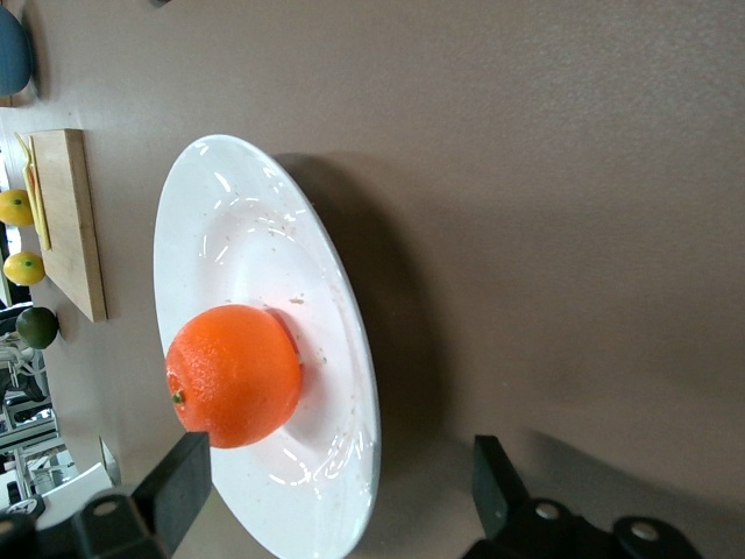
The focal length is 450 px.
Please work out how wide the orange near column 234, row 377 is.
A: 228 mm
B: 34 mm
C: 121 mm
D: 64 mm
D
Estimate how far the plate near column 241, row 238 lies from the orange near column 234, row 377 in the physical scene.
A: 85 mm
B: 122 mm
A
